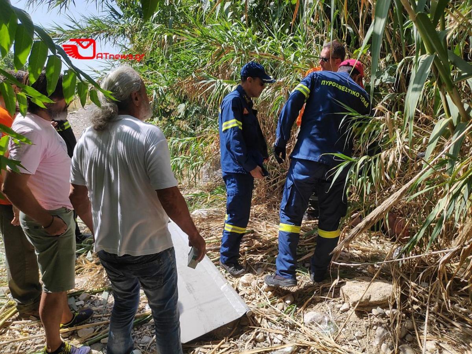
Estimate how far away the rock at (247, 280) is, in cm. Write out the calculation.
Opposite edges: (239, 279), (253, 279)
Physical size ≈ 10.6 cm
Apparent size = 253 - 239 = 14 px
Focal length ≈ 360 px
Depth = focal length · physical size / apparent size = 360 · 10.6 / 14 = 272.6 cm
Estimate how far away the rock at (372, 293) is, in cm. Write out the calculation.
Opposite edges: (339, 292), (393, 292)
Physical size ≈ 33.5 cm
Apparent size = 393 - 339 = 54 px
Depth = focal length · physical size / apparent size = 360 · 33.5 / 54 = 223.3 cm
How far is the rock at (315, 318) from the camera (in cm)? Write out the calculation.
Opposite edges: (303, 318), (324, 317)
Physical size ≈ 13.8 cm
Apparent size = √((324 - 303)² + (318 - 317)²) = 21 px
Depth = focal length · physical size / apparent size = 360 · 13.8 / 21 = 236.6 cm
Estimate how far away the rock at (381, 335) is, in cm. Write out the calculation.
Opposite edges: (384, 328), (374, 345)
Physical size ≈ 12.0 cm
Apparent size = √((384 - 374)² + (345 - 328)²) = 20 px
Depth = focal length · physical size / apparent size = 360 · 12.0 / 20 = 216.0 cm
